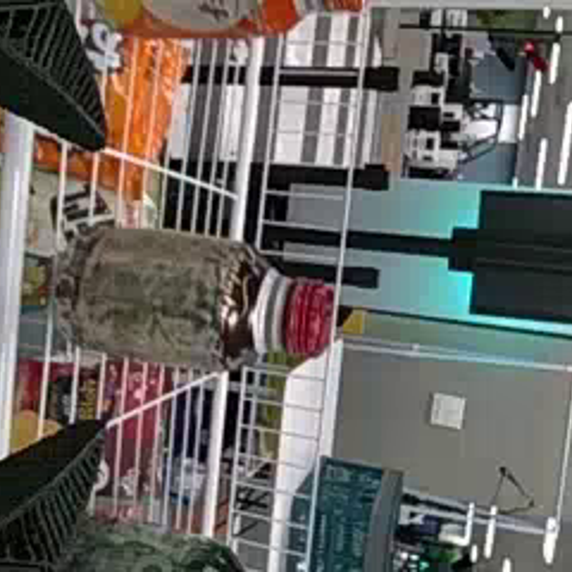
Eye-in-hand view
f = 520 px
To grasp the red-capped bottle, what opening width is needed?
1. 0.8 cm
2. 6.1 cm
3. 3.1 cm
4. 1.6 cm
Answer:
2
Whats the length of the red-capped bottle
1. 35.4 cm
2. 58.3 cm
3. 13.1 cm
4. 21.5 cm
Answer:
3
